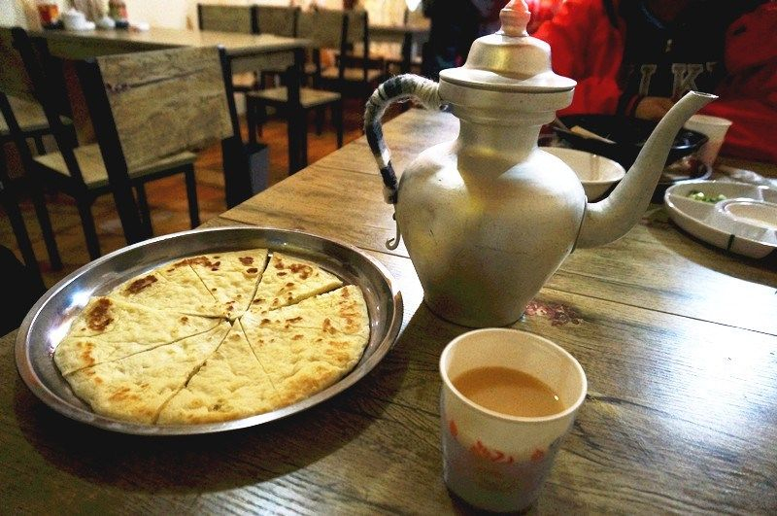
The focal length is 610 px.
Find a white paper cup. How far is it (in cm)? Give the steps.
Position in the image: (711, 132)
Edge pixels: (707, 115), (711, 165)
Size in pixels = sqrt((711 - 707)**2 + (165 - 115)**2) = 50 px
True size ~ 7.2 cm
Distance = focal length * true size / size in pixels = 610 * 7.2 / 50 = 87.8 cm
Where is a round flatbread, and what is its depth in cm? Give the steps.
Position in the image: (215, 339)
Edge pixels: (57, 365), (366, 313)
Size in pixels = sqrt((366 - 57)**2 + (365 - 313)**2) = 313 px
True size ~ 24.1 cm
Distance = focal length * true size / size in pixels = 610 * 24.1 / 313 = 47.0 cm
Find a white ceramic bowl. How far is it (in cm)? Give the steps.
Position in the image: (590, 170)
Edge pixels: (543, 147), (614, 184)
Size in pixels = sqrt((614 - 543)**2 + (184 - 147)**2) = 80 px
True size ~ 9.5 cm
Distance = focal length * true size / size in pixels = 610 * 9.5 / 80 = 72.4 cm
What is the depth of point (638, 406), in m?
0.430
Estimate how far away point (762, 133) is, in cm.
94.2
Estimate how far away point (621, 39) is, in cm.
110.5
